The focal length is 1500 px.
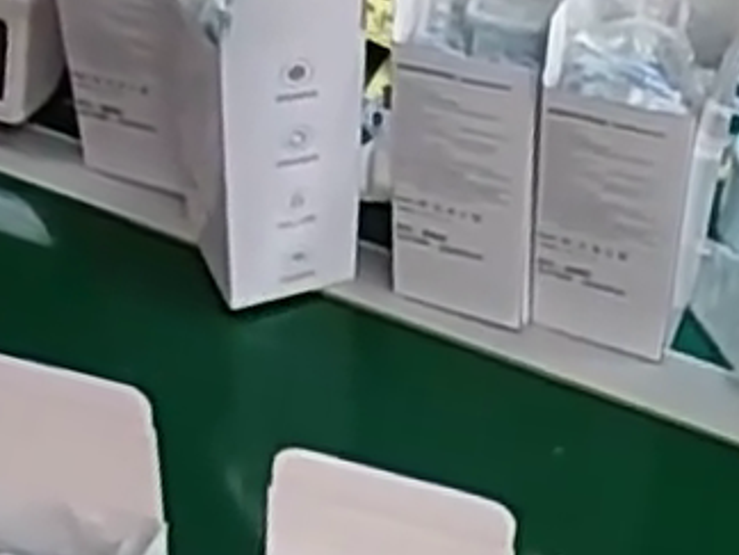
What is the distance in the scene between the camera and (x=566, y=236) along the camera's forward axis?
730 mm

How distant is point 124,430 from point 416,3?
32.2 centimetres

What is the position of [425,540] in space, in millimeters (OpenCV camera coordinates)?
(15, 71, 410)

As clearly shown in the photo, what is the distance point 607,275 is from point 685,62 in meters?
0.127

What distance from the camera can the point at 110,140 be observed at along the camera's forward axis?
2.756ft

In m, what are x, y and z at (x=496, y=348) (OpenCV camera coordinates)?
(0.068, 0.038, 0.798)

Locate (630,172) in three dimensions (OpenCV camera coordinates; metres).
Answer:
(0.119, -0.048, 0.677)

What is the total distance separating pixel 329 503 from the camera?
415 mm

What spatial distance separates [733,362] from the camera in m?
0.748

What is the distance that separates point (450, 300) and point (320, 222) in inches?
3.20

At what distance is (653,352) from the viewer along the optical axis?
757 millimetres

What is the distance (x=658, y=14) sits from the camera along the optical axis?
2.193 feet

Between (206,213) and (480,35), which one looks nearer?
(480,35)

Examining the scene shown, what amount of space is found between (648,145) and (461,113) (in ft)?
0.291

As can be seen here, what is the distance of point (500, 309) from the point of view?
0.776 meters

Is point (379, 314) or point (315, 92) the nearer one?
point (315, 92)

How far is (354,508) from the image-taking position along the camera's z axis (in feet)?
1.355

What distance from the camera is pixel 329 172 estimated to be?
744mm

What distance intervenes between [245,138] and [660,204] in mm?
196

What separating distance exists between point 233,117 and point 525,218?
0.150 metres

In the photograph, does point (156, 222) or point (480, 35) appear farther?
point (156, 222)
